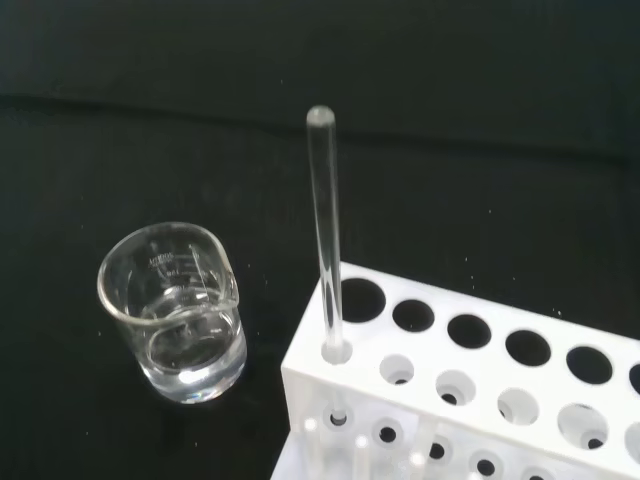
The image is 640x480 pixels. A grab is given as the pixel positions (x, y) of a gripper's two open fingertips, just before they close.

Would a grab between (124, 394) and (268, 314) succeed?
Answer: No

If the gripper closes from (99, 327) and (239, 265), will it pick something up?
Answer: Yes

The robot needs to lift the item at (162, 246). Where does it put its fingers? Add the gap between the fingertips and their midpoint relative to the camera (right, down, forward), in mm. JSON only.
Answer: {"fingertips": [[94, 331], [248, 270]], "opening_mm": 89, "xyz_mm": [-83, 33, 343]}

